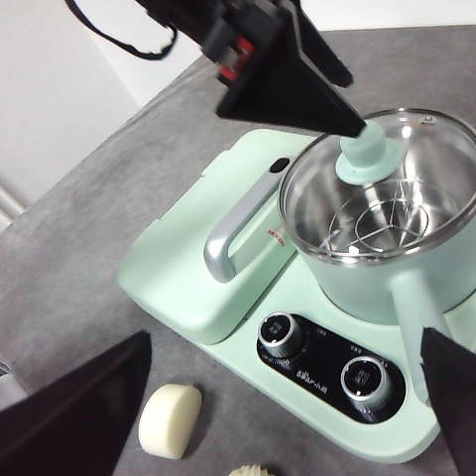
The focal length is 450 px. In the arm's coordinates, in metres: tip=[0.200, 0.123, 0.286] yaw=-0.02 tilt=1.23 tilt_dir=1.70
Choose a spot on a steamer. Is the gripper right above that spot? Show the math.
Steamer: at (398, 259)
Spot straight below the gripper: below the picture
Offset right in the picture ≈ 0.027 m
Offset up in the picture ≈ 0.132 m
Picture right, in the arm's axes = (cos(yaw), sin(yaw)) = (cos(-0.02), sin(-0.02)) = (1.000, -0.020)
Picture up, in the arm's axes = (-sin(yaw), cos(yaw)) = (0.020, 1.000)
Move = offset right · picture right + offset up · picture up = 0.027 · (1.000, -0.020) + 0.132 · (0.020, 1.000) = (0.030, 0.131) m
Target = tip + move = (0.200, 0.123) + (0.030, 0.131) = (0.230, 0.254) m
Length of the move = √(0.030² + 0.131²) = 0.134 m
Lined up (within 0.02 m)? 0.134 ≥ 0.02, so no
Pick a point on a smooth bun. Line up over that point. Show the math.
Smooth bun: at (171, 420)
Spot straight below the gripper: below the picture
Offset right in the picture ≈ -0.201 m
Offset up in the picture ≈ 0.112 m
Picture right, in the arm's axes = (cos(yaw), sin(yaw)) = (cos(-0.02), sin(-0.02)) = (1.000, -0.020)
Picture up, in the arm's axes = (-sin(yaw), cos(yaw)) = (0.020, 1.000)
Move = offset right · picture right + offset up · picture up = -0.201 · (1.000, -0.020) + 0.112 · (0.020, 1.000) = (-0.199, 0.116) m
Target = tip + move = (0.200, 0.123) + (-0.199, 0.116) = (0.001, 0.239) m
Length of the move = √((-0.199)² + 0.116²) = 0.230 m
Lined up already (within 0.02 m)? 0.230 ≥ 0.02, so no
